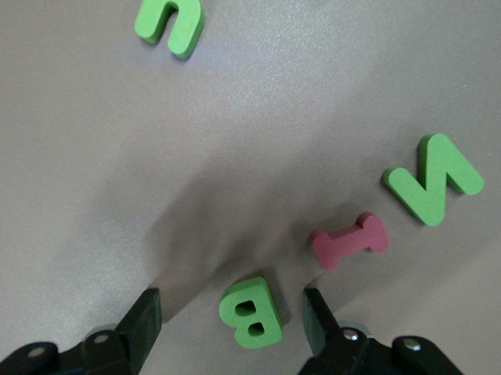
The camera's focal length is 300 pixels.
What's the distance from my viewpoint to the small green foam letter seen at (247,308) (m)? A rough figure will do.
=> 0.15
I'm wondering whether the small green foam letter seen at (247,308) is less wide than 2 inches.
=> yes
